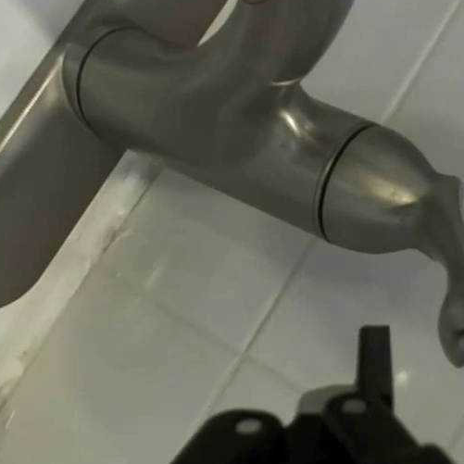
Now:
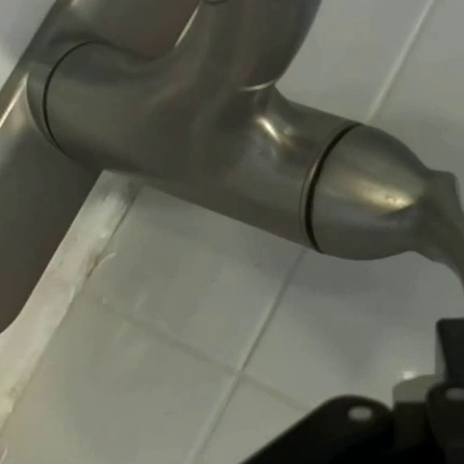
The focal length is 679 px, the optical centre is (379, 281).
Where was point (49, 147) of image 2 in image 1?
[79, 124]
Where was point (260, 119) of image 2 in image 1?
[283, 113]
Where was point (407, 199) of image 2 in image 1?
[411, 197]
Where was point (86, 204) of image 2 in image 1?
[108, 181]
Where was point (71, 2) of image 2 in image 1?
out of view
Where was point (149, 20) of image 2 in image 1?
[182, 11]
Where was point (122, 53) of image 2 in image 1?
[155, 40]
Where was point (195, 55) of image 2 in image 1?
[229, 49]
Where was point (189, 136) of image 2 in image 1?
[215, 124]
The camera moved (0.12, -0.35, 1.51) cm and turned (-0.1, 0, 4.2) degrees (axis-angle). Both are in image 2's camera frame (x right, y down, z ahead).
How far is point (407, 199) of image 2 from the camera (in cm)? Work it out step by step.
Match in image 1: (411, 197)
Lens distortion: small
Without the rotation = (411, 197) rotated by (0.1, 0, -4.2) degrees = (405, 194)
Parallax in y = 194 − 199 = -5 px, too small to triangulate
Estimated depth ≈ 23.4 cm
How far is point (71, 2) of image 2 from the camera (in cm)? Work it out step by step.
Match in image 1: out of view, so can't triangulate
Estimated depth ≈ 29.8 cm
